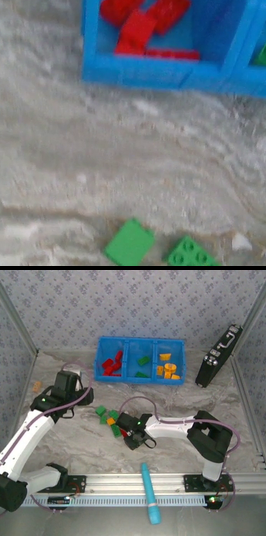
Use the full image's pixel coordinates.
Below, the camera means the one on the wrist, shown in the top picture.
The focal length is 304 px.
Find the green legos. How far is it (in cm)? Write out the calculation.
Location: (130, 244)
Edge pixels: (115, 264), (144, 227)
Size in pixels = sqrt((144 - 115)^2 + (264 - 227)^2) = 47 px
Actual size ≈ 4.2 cm
Depth = focal length * actual size / size in pixels = 304 * 4.2 / 47 = 27.2 cm
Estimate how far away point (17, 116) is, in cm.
33.9
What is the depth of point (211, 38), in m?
0.330
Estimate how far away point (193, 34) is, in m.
0.381
